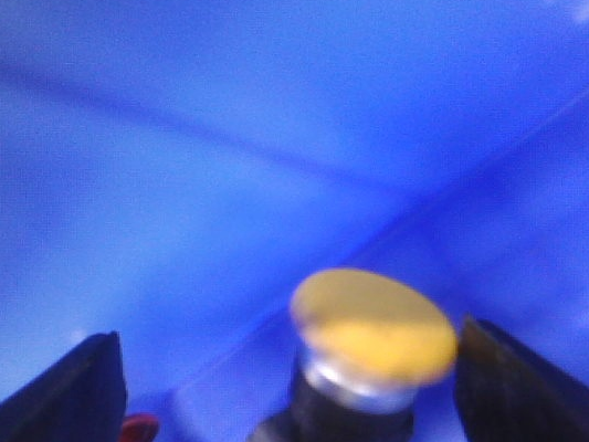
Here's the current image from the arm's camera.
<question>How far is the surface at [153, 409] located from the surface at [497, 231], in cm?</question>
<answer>Roughly 14.1 cm.</answer>
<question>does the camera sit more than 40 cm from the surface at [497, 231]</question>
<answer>No.</answer>
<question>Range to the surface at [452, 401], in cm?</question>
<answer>Roughly 15.4 cm.</answer>
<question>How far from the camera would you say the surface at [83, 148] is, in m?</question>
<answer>Roughly 0.092 m.</answer>
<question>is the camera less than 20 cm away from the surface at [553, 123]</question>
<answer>Yes.</answer>
